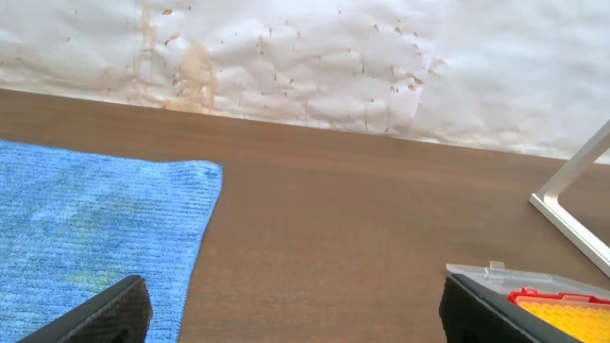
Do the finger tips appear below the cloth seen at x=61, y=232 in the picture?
yes

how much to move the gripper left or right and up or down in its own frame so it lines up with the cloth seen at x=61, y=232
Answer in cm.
22.5 cm left, 12.2 cm down

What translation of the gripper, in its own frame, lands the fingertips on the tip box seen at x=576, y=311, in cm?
20.9 cm right, 13.5 cm down, 12.4 cm forward

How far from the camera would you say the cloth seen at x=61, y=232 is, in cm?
32.2 cm

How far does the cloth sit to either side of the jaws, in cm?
22.5 cm left

